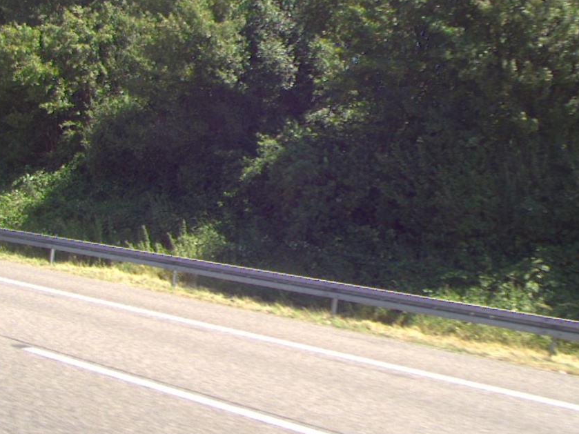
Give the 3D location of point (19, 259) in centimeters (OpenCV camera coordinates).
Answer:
(-716, 108, 1760)

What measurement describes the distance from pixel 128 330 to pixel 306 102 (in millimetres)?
13074

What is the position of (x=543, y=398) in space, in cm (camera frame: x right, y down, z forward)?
(304, 210, 835)

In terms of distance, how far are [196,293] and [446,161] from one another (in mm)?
6885

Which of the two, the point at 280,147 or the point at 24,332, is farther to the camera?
the point at 280,147

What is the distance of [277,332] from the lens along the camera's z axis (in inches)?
437

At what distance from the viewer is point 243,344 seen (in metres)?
9.29

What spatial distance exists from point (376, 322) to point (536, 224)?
4.51 meters

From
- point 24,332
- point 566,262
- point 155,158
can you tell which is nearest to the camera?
point 24,332

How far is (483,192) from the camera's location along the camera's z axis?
54.9 ft

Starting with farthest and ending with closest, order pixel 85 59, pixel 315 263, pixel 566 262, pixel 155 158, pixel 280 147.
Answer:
pixel 85 59 > pixel 155 158 > pixel 280 147 > pixel 315 263 > pixel 566 262

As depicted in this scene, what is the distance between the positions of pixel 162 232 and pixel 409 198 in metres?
7.19

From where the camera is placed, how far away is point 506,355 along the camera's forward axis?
11.5 m

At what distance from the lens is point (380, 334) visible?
12352 mm

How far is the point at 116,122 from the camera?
22.6m

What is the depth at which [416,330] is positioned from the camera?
1420cm

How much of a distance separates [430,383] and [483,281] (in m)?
7.57

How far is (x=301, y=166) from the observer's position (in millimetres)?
17628

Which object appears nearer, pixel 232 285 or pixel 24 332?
pixel 24 332

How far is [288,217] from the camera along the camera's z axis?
1967 centimetres

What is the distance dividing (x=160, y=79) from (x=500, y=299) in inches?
423

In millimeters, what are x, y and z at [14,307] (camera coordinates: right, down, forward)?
(-4019, 1269, 9696)
